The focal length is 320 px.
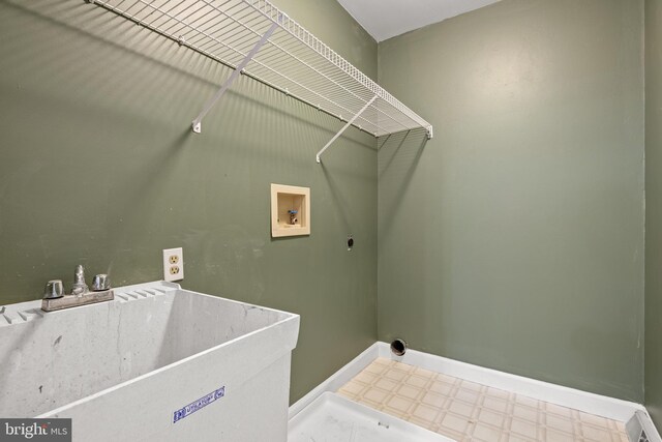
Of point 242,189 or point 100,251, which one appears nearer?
point 100,251

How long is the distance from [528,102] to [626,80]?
0.39 meters

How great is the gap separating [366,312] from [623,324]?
4.22 feet

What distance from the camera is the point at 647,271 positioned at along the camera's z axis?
1438mm

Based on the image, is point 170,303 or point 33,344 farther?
point 170,303

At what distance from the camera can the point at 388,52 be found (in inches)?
84.7

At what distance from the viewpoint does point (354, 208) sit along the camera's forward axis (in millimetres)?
1933

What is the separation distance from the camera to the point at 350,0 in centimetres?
176

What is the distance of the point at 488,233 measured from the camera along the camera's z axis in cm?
181

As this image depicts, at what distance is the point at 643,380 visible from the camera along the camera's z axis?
1466 mm

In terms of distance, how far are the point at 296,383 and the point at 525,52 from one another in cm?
208

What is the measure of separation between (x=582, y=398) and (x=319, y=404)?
1.31m

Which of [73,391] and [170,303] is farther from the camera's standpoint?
[170,303]

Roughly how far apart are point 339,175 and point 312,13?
0.82 meters

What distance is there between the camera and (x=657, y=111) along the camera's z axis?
1315 mm

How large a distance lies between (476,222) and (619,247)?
2.08ft

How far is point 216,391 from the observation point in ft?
1.76

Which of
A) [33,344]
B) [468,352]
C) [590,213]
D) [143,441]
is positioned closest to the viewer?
[143,441]

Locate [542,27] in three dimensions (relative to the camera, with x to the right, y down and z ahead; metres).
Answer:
(1.11, -1.02, 1.67)

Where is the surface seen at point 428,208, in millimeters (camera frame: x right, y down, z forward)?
(614, -78, 1994)

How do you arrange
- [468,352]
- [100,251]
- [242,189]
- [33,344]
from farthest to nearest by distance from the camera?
1. [468,352]
2. [242,189]
3. [100,251]
4. [33,344]

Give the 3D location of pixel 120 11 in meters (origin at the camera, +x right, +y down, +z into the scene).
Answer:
(-0.56, -0.56, 0.85)

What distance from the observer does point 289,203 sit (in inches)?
60.0
